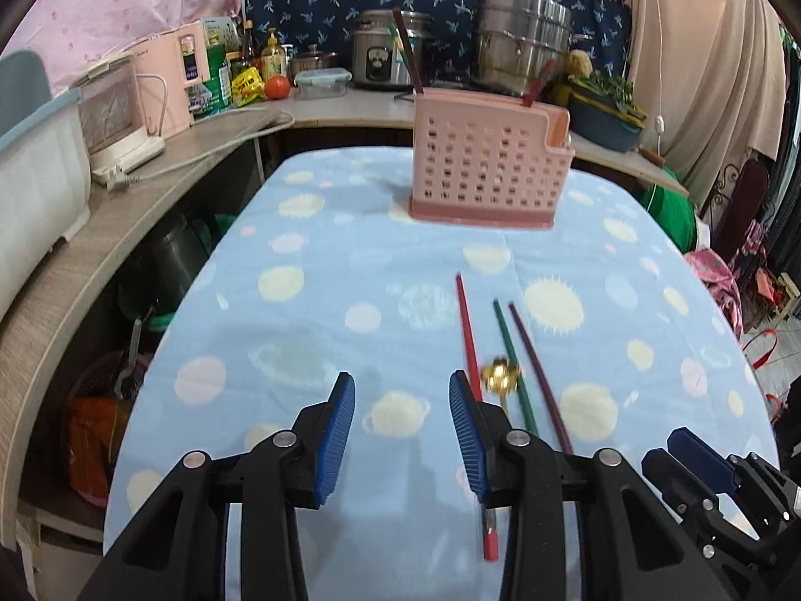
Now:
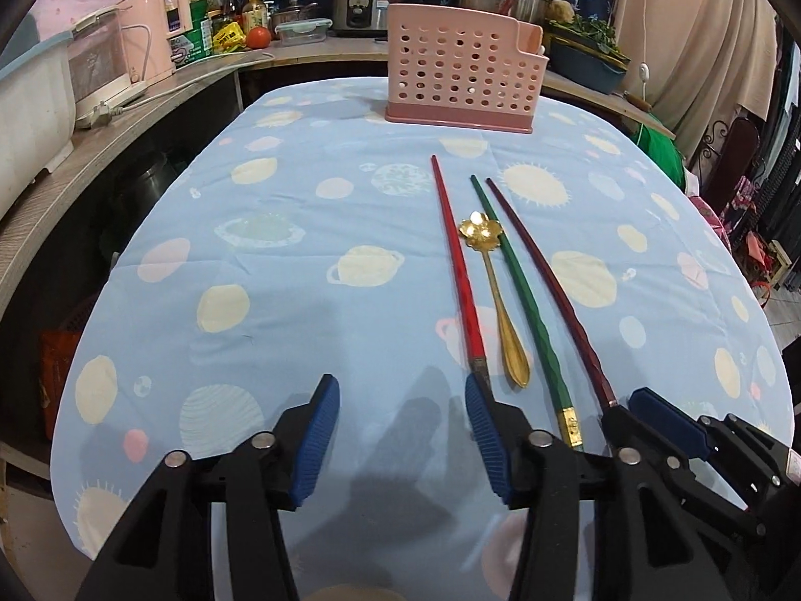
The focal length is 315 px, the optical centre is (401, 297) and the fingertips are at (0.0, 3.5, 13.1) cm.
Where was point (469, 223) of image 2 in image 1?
[490, 372]
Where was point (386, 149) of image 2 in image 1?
[411, 263]
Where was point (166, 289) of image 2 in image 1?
[208, 415]
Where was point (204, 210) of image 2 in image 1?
[234, 325]
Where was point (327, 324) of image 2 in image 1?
[365, 466]
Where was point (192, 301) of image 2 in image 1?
[237, 434]
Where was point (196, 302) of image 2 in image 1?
[242, 435]
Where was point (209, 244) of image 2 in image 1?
[245, 370]
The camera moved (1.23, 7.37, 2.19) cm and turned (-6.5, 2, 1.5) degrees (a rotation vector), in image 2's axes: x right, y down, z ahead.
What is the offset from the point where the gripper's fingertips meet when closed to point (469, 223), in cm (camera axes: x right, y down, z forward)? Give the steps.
Match in image 1: (490, 372)
Lens distortion: small
Without the rotation = (490, 372) rotated by (6.5, -2, -1.5) degrees = (478, 332)
Parallax in y = 332 - 223 = 109 px
Pixels from centre = 332 - 297 = 35 px
Depth = (focal length * move down - pixels from centre * move ahead) / parallax = (315 * 7.37 - 35 * 2.19) / 109 = (2321.55 - 76.65) / 109 = 2244.9 / 109 = 20.6 cm
Right of the camera: about 4.6 cm
Down from the camera: about -5.0 cm
From the fingertips = (right, down, depth) - fingertips = (4.6, -5.0, 20.6) - (0.0, 3.5, 13.1) = (4.6, -8.5, 7.5) cm
Would closing now pinch that exact spot? no
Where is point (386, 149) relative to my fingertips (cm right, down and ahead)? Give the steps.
Match in image 1: (411, 263)
Lens distortion: too large to triangulate
Depth by eye: about 27.7 cm
Right of the camera: about -1.4 cm
Down from the camera: about -14.1 cm
From the fingertips = (right, down, depth) - fingertips = (-1.4, -14.1, 27.7) - (0.0, 3.5, 13.1) = (-1.4, -17.6, 14.6) cm
Would closing now pinch that exact spot? no
